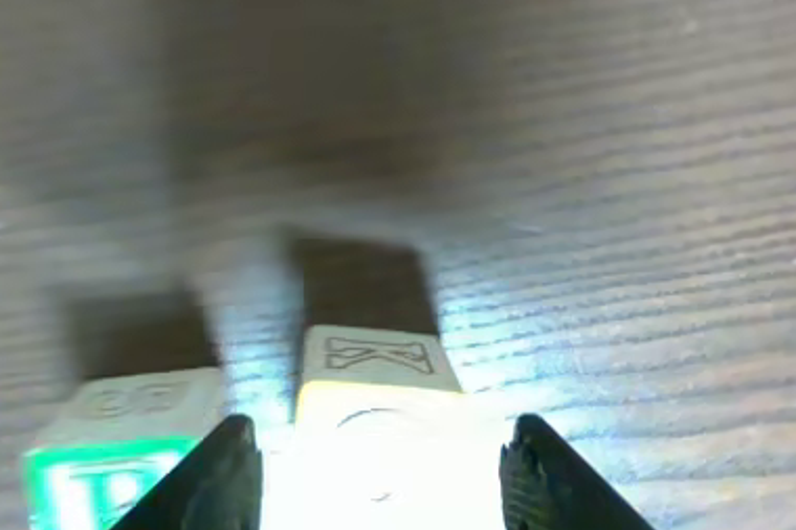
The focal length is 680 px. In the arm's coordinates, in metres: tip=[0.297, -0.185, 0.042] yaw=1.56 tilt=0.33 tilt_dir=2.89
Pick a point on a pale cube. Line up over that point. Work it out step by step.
Pale cube: at (371, 376)
Going straight down, the gripper lands at: (359, 396)
Gap right in the picture: about 0.003 m
Gap up in the picture: about 0.002 m
Picture right, in the arm's axes = (cos(yaw), sin(yaw)) = (cos(1.56), sin(1.56)) = (0.011, 1.000)
Picture up, in the arm's axes = (-sin(yaw), cos(yaw)) = (-1.000, 0.011)
Move = gap right * picture right + gap up * picture up = 0.003 * (0.011, 1.000) + 0.002 * (-1.000, 0.011) = (-0.002, 0.003) m
Goal = tip + move = (0.297, -0.185) + (-0.002, 0.003) = (0.295, -0.182) m
Length of the move = sqrt((-0.002)^2 + 0.003^2) = 0.004 m
Lined up before moving (within 0.02 m)? 0.004 < 0.02, so yes
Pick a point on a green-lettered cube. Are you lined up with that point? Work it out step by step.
Green-lettered cube: at (109, 478)
Going straight down, the gripper lands at: (359, 396)
Gap right in the picture: about -0.043 m
Gap up in the picture: about -0.015 m
Picture right, in the arm's axes = (cos(yaw), sin(yaw)) = (cos(1.56), sin(1.56)) = (0.011, 1.000)
Picture up, in the arm's axes = (-sin(yaw), cos(yaw)) = (-1.000, 0.011)
Move = gap right * picture right + gap up * picture up = -0.043 * (0.011, 1.000) + (-0.015) * (-1.000, 0.011) = (0.015, -0.043) m
Goal = tip + move = (0.297, -0.185) + (0.015, -0.043) = (0.312, -0.228) m
Length of the move = sqrt(0.015^2 + (-0.043)^2) = 0.046 m
Lined up (within 0.02 m)? 0.046 >= 0.02, so no
